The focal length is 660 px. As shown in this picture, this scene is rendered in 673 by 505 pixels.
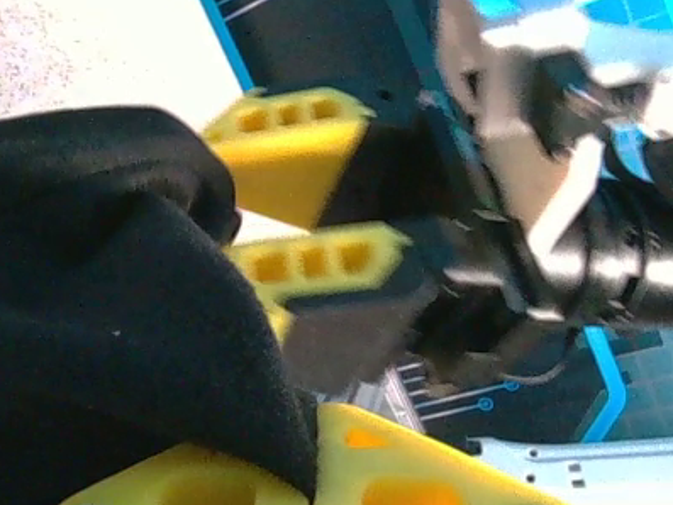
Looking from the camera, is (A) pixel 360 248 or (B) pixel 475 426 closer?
(A) pixel 360 248

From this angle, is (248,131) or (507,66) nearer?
(507,66)

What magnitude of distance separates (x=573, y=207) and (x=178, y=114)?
0.435m

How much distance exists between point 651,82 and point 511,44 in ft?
0.120

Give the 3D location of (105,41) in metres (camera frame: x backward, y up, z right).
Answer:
(-0.490, 0.163, -0.178)

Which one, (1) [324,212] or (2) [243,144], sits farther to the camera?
(1) [324,212]

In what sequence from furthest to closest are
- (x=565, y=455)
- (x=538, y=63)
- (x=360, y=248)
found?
1. (x=565, y=455)
2. (x=360, y=248)
3. (x=538, y=63)

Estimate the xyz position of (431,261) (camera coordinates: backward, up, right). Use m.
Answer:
(-0.178, -0.002, 0.025)

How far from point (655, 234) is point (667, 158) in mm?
25

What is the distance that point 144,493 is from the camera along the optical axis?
0.068 metres

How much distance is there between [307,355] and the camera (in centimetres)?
18.5

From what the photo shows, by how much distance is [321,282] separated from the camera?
174 mm

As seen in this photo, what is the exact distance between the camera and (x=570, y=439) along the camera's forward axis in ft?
2.625

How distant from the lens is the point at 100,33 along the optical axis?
1.605ft

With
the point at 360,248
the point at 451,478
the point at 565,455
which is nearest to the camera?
the point at 451,478

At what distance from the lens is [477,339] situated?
19.5 centimetres

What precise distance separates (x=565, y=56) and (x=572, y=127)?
0.018m

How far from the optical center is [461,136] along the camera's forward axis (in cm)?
21.5

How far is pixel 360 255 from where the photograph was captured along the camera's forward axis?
18.3cm

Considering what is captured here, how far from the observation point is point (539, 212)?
0.187 metres

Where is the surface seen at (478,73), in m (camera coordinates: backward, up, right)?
(-0.165, 0.045, 0.036)

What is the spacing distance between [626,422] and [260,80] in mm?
566

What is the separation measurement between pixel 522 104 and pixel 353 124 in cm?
6.1
